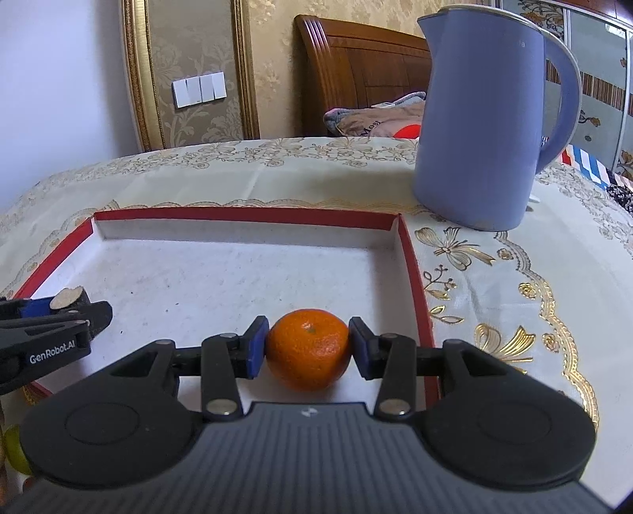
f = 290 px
Along the camera's viewing axis, the surface at x=514, y=165 is 9.1 in out.
The z-distance from the camera to the surface at x=452, y=61 is 8.5 in.
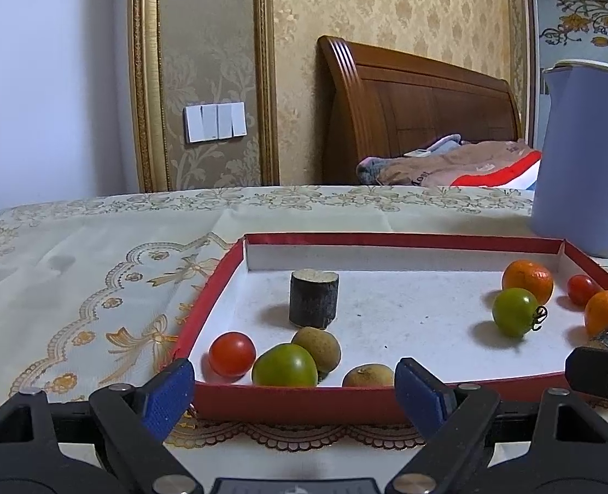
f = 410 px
Along the camera's viewing axis, the surface at x=512, y=6 is 89.3 in out.
The z-distance from the camera to the surface at x=590, y=171 is 15.2 in.
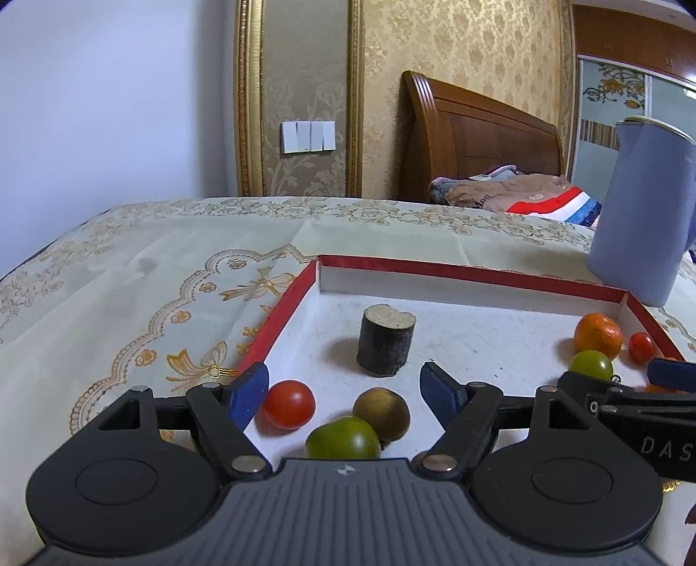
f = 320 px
Along the camera's viewing axis, the surface at x=336, y=369 is 8.0 in out.
The z-distance from the camera to the surface at x=548, y=238 is 17.6 in.
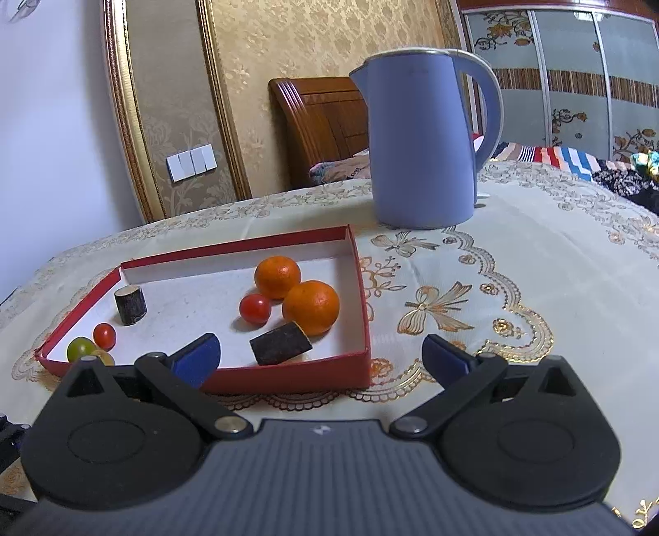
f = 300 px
Along the camera's viewing axis, the surface at x=373, y=323 is 9.3 in out.
The z-distance from the camera to the surface at x=248, y=12 is 37.7 in.
